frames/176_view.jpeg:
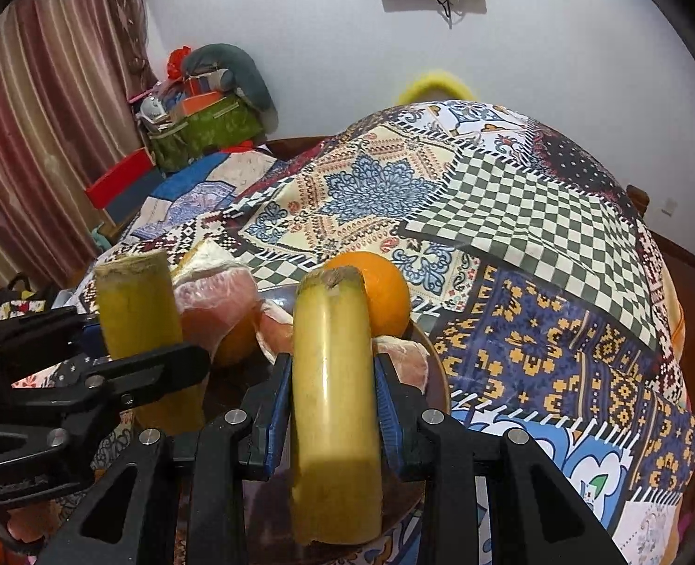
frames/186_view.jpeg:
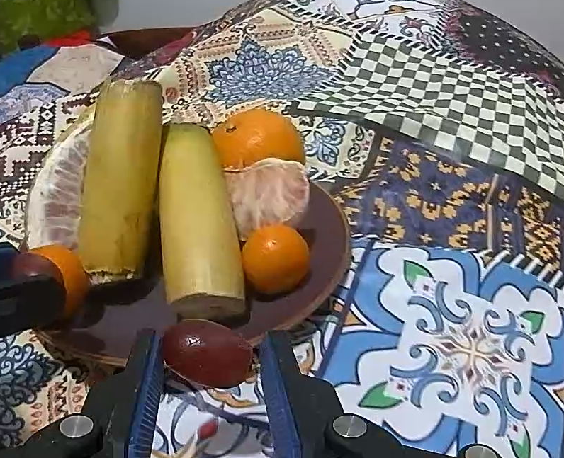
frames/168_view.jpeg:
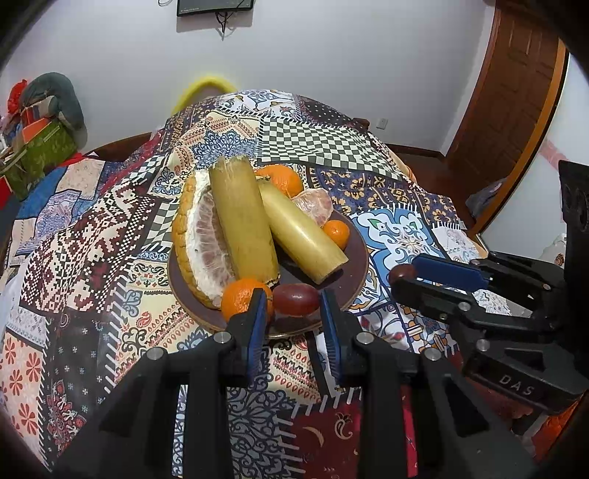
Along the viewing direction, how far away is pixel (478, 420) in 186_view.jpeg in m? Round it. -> 0.16 m or so.
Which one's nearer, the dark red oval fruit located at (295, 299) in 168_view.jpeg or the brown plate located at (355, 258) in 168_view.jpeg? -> I'd say the dark red oval fruit.
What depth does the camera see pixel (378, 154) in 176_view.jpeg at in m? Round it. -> Its depth is about 0.34 m.
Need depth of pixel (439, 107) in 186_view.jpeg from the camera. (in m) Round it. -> 0.38 m or so.
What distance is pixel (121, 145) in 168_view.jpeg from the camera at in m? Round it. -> Estimated at 0.59 m.
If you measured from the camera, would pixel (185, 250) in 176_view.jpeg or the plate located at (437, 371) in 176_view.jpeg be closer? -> That's the plate located at (437, 371) in 176_view.jpeg.
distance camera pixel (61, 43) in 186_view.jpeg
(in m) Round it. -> That's 0.94 m.
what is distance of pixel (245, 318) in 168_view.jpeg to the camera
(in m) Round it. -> It's roughly 0.09 m from the lens.
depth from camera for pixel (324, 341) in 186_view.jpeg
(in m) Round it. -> It's 0.20 m away.
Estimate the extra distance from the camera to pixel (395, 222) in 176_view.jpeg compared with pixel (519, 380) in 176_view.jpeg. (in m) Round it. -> About 0.10 m.
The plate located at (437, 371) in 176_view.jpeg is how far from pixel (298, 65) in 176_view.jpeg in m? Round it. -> That's roughly 1.49 m.
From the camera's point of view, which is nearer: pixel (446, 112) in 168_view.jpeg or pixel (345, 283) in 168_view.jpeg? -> Pixel (345, 283) in 168_view.jpeg is closer.
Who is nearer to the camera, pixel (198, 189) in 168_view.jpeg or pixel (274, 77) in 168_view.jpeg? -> Pixel (198, 189) in 168_view.jpeg is closer to the camera.
